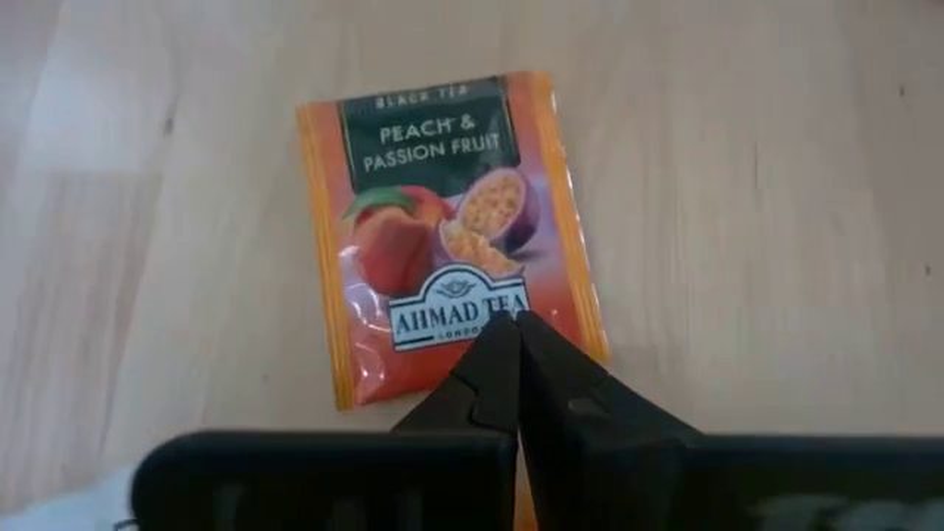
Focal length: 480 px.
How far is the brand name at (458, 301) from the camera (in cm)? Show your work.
Real size: about 3.3 cm
Edges: (389, 314), (525, 290)
Size in the image = sqrt((525 - 389)^2 + (314 - 290)^2) = 138 px
Distance from the camera = focal length * real size / size in the image = 480 * 3.3 / 138 = 11.5 cm
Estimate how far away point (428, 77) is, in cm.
13.4
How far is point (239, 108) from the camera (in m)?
0.137
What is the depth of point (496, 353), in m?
0.085
